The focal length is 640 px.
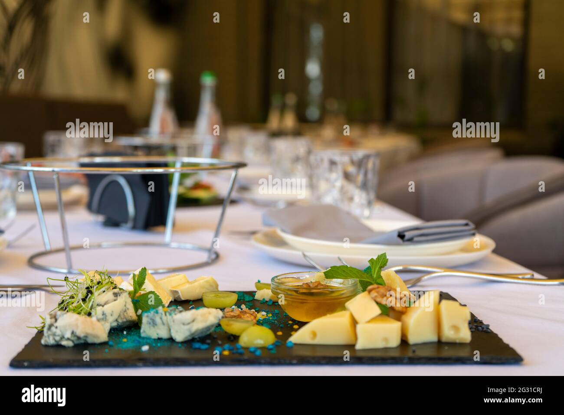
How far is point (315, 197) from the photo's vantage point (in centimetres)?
137

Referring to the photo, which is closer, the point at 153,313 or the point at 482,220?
the point at 153,313

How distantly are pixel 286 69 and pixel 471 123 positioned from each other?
2.71 metres

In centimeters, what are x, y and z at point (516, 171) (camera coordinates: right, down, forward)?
(83, -13, 229)

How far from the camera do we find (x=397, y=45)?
30.1 feet

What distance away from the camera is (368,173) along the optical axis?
127 cm

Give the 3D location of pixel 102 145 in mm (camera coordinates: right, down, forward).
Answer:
(-696, -242, 2496)

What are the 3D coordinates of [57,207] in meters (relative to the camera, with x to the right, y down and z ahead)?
(-0.50, 0.00, 1.43)

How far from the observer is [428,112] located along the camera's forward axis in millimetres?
8977

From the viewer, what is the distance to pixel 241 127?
19.4 ft

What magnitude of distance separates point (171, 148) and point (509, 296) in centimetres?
158

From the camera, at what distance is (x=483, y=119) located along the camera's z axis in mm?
8797

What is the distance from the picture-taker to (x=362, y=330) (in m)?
0.48

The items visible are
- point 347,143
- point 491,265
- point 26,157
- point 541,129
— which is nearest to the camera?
point 491,265

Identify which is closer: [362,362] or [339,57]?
[362,362]

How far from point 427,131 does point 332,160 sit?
777 cm

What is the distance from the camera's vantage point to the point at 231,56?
817cm

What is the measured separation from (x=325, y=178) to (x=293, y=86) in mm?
8130

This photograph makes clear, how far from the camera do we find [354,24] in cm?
923

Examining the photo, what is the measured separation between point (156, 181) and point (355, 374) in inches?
30.4

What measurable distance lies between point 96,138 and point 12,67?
5.03ft

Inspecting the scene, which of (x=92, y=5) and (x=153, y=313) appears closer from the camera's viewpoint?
(x=153, y=313)
